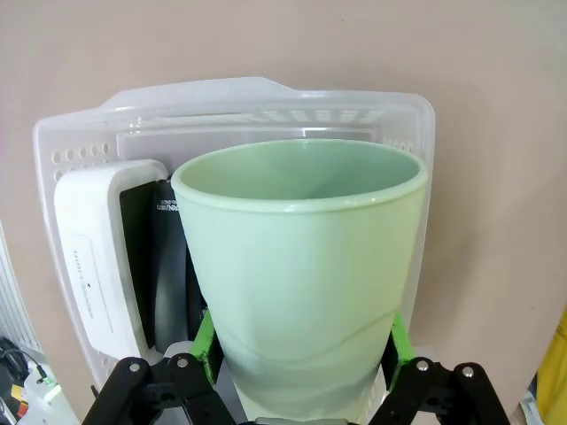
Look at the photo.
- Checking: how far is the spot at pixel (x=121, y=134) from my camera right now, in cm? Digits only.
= 22.9
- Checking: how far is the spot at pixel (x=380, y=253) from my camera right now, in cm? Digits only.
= 7.5
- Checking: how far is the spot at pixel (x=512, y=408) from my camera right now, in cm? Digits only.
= 21.1
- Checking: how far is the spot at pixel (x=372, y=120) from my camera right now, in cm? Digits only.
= 18.0
